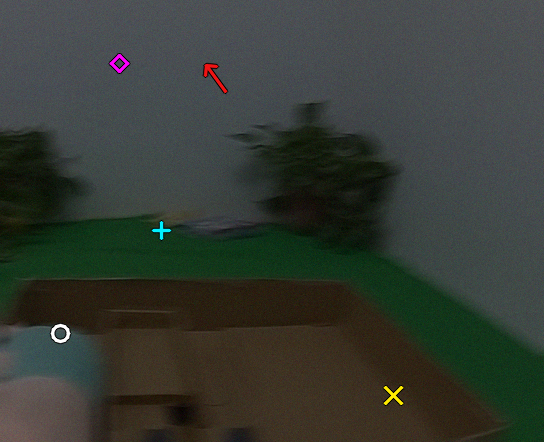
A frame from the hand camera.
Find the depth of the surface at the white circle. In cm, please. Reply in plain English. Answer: The depth is 35.3 cm.
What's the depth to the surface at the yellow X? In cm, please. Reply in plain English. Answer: I'd estimate 50.7 cm.
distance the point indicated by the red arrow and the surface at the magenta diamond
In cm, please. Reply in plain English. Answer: 29.7 cm or so.
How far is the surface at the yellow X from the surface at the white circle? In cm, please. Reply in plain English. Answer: My estimate is 40.7 cm.
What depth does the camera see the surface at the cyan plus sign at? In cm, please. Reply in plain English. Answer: The depth is 130.2 cm.
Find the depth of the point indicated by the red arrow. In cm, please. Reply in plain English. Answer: Roughly 144.0 cm from the viewpoint.
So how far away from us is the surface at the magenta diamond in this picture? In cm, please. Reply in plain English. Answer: Its depth is about 134.3 cm.
